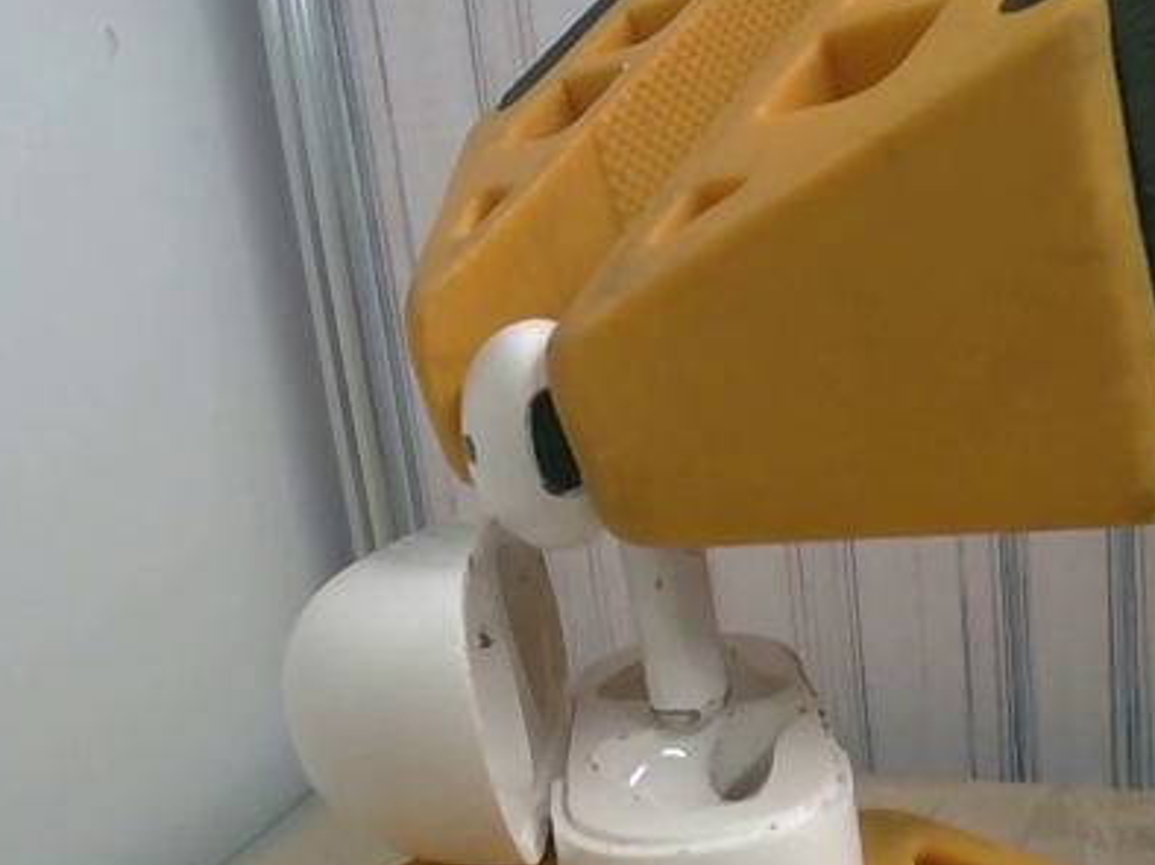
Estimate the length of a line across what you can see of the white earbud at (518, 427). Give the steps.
Actual size ≈ 1.4 cm
Edge pixels: (497, 332), (547, 549)
Apparent size = √((547 - 497)² + (549 - 332)²) = 223 px
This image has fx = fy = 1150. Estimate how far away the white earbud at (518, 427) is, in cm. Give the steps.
Depth = focal length × actual size / apparent size = 1150 × 1.4 / 223 = 7.2 cm
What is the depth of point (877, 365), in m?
0.067
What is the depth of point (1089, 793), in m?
0.697
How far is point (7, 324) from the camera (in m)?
0.673
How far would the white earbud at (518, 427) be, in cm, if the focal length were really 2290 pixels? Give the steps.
Depth = focal length × actual size / apparent size = 2290 × 1.4 / 223 = 14.4 cm
